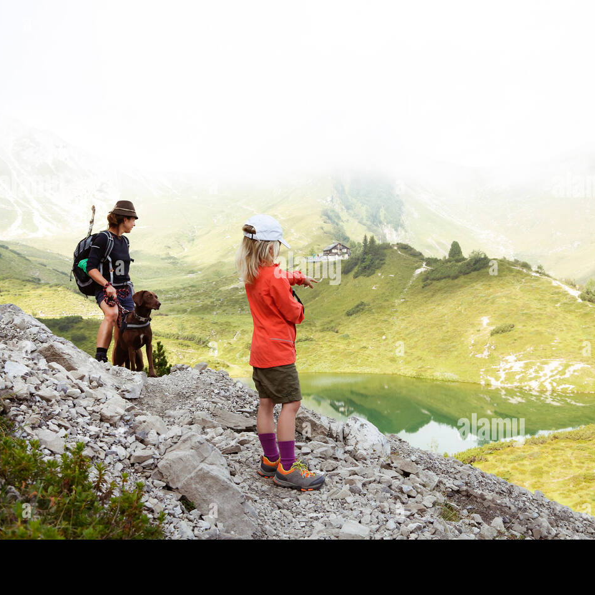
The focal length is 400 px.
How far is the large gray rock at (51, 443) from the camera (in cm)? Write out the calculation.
Edges: (34, 431), (64, 449)
Actual size ≈ 38.8 cm
Size in pixels = √((64 - 34)² + (449 - 431)²) = 35 px
Depth = focal length × actual size / size in pixels = 400 × 38.8 / 35 = 443.4 cm
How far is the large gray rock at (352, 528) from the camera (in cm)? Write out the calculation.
Edges: (339, 533), (370, 533)
Actual size ≈ 33.4 cm
Size in pixels = 370 - 339 = 31 px
Depth = focal length × actual size / size in pixels = 400 × 33.4 / 31 = 431.0 cm
